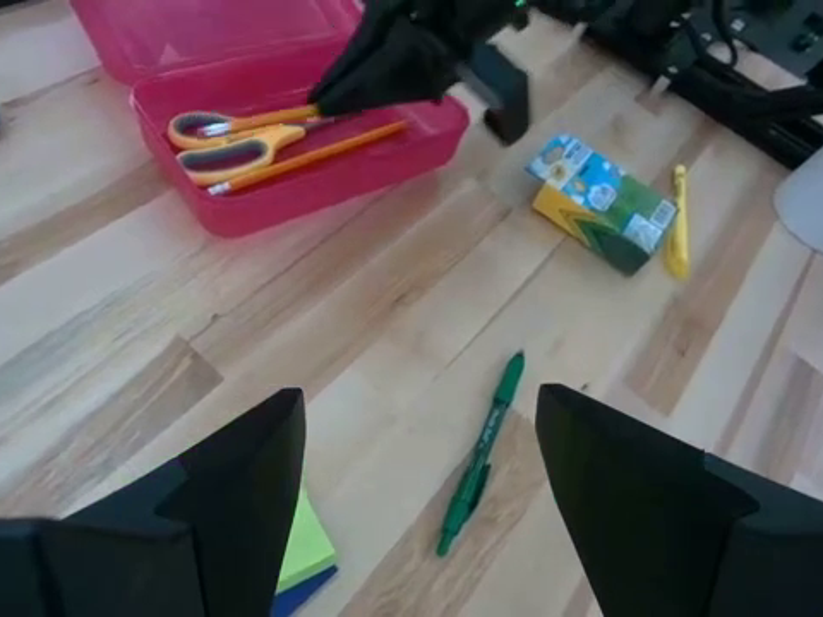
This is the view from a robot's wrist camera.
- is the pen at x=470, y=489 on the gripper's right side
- yep
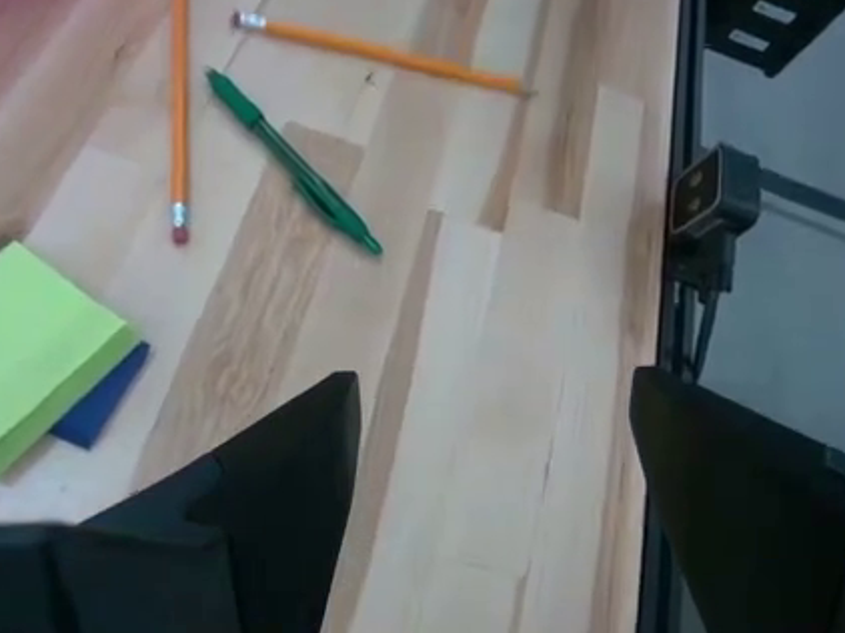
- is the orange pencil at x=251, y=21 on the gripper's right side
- nope
